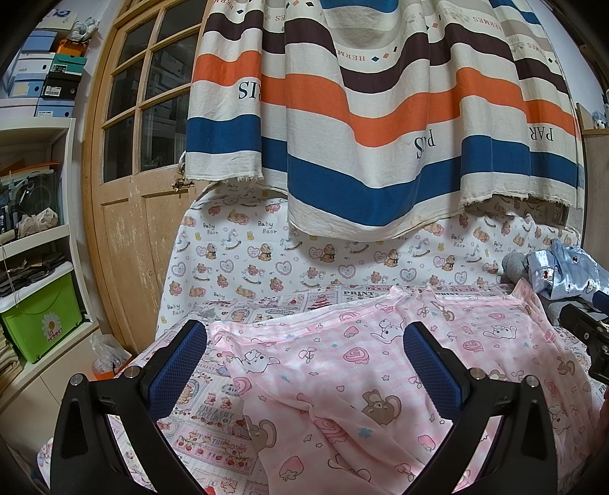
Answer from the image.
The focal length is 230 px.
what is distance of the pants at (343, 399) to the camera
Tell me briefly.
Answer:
The pants at (343, 399) sits about 174 mm away.
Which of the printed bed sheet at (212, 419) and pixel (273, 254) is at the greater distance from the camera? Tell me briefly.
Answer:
My answer is pixel (273, 254).
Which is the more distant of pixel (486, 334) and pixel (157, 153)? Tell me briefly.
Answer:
Pixel (157, 153) is farther.
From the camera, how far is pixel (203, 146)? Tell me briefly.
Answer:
346 mm or so.
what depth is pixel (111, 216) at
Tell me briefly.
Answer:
Roughly 732 mm.
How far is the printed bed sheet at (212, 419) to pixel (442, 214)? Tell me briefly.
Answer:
Estimated: 474 mm.
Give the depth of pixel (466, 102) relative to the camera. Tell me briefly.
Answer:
Looks like 262 mm.
